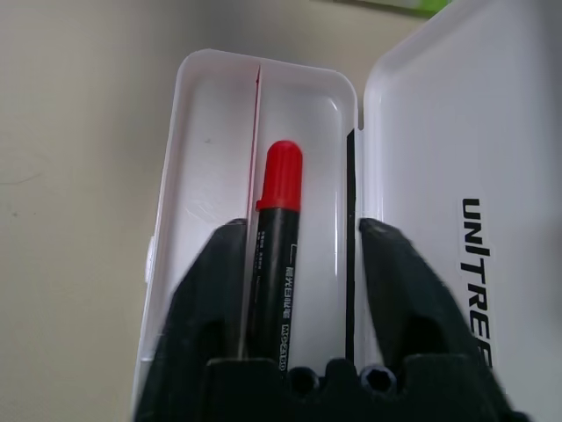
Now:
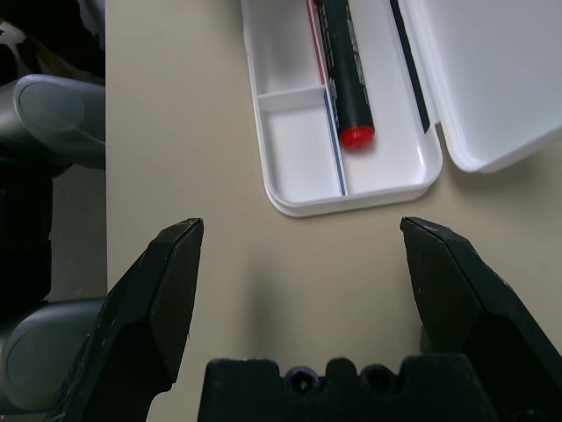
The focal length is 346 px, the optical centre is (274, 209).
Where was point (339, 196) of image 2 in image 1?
out of view
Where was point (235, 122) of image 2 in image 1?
[114, 347]
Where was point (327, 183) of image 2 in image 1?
out of view
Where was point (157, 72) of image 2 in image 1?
[25, 235]
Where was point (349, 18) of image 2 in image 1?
[291, 263]
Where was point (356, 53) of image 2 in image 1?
[287, 318]
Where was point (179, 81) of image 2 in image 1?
[53, 259]
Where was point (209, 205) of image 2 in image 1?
out of view
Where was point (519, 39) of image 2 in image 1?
out of view
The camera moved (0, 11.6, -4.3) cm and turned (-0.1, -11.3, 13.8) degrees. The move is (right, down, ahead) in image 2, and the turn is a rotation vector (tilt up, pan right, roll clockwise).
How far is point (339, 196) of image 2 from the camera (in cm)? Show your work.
Match in image 1: out of view, so can't triangulate
Depth ≈ 16.4 cm
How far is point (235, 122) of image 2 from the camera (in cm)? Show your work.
Match in image 1: (114, 347)
Lens distortion: small
With the camera's turn undone = (114, 347) rotated by (0.1, 11.3, -13.8) degrees = (225, 363)
Shift in y = 363 - 122 = 241 px
Pixels from centre = 363 - 209 = 154 px
Depth = (focal length × move down - pixels from centre × move ahead) / shift = (346 × 11.6 - 154 × (-4.3)) / 241 = (4013.6 - (-662.2)) / 241 = 4675.8 / 241 = 19.4 cm
